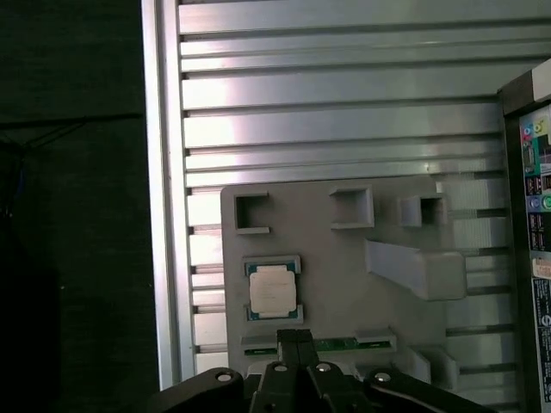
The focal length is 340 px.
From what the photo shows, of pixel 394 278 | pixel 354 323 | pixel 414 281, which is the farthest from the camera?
pixel 354 323

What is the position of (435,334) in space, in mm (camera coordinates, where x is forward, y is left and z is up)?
(340, -162, -125)

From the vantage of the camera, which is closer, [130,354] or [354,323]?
[354,323]

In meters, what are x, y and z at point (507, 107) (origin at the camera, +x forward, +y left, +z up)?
(0.329, -0.228, 0.099)

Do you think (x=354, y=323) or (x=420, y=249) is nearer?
(x=420, y=249)

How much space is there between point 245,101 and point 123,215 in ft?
3.17

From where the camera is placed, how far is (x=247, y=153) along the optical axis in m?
0.35

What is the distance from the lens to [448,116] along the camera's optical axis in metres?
0.35

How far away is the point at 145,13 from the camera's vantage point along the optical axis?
1.155 ft

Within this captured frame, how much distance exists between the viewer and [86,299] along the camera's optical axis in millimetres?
1154

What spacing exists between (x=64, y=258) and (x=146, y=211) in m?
0.33

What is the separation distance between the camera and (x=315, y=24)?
0.35 meters

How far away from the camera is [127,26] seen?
1.21 metres

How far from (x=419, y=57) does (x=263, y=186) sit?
0.699 feet

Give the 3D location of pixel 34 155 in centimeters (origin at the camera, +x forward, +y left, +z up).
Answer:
(117.8, 83.3, 19.1)

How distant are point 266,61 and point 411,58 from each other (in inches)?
5.96

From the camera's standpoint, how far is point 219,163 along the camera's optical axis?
34.9 cm

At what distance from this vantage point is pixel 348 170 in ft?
1.15

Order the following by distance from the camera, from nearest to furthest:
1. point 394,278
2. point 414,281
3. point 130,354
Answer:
1. point 414,281
2. point 394,278
3. point 130,354

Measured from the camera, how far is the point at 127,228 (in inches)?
46.11

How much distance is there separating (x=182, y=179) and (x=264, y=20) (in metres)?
0.19

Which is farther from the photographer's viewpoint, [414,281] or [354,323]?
[354,323]

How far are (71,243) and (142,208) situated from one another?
0.894 feet
